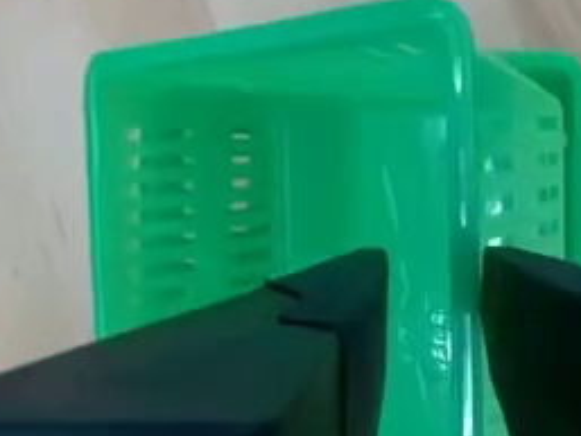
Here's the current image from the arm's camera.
pixel 125,168 camera distance - 18.8 centimetres.
distance pixel 125,168 to pixel 265,398 - 14.7 centimetres.
foreground pick, pixel 265,398 vs pixel 297,73 - Pixel 265,398.
